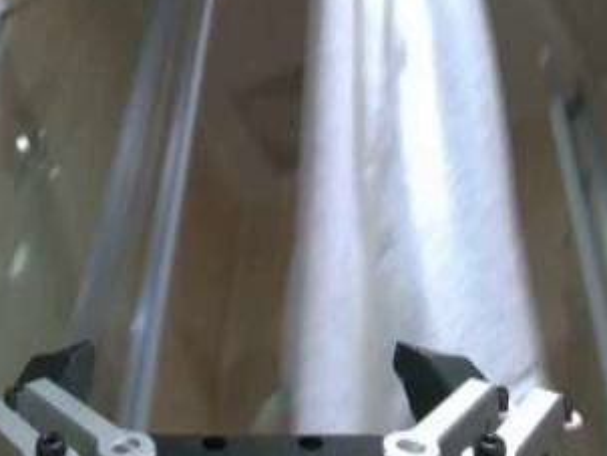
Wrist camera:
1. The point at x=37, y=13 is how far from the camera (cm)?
103.1 cm
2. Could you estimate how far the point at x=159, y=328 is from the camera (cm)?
59.6 cm
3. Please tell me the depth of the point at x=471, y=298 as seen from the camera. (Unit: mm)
455 mm
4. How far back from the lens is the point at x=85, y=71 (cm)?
104.4 cm
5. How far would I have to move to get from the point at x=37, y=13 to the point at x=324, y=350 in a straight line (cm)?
80.8 cm
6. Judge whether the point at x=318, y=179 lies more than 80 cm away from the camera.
No
